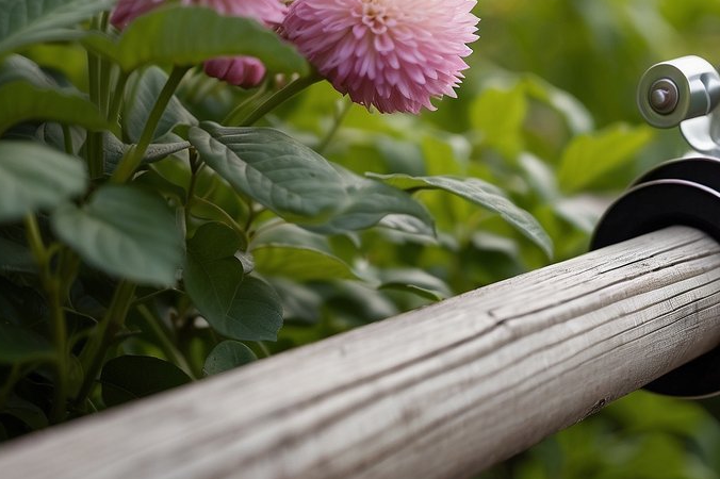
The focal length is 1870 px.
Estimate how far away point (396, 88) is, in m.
0.799
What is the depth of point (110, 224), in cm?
71.6
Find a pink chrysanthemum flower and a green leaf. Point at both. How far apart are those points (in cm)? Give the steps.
Pink chrysanthemum flower: at (382, 14), depth ≈ 78.2 cm
Green leaf: at (200, 40), depth ≈ 72.4 cm
Offset across the image ≈ 6.4 cm
Depth offset = 78.2 - 72.4 = 5.8 cm
Straight-line distance = sqrt(offset across the image^2 + depth offset^2) = sqrt(6.4^2 + 5.8^2) = 8.6 cm
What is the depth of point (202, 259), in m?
0.807
